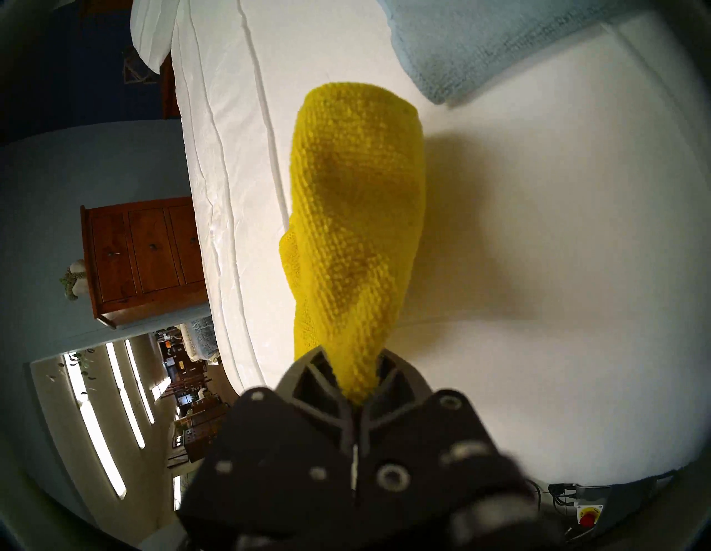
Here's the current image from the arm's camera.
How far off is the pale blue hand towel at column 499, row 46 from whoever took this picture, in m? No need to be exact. 0.08
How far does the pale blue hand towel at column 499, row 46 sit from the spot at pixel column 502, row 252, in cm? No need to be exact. 8
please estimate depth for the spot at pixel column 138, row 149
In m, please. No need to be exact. 1.87
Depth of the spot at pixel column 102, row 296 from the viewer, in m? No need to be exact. 1.19
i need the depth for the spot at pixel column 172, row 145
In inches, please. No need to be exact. 80
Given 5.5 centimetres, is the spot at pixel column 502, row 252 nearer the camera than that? no
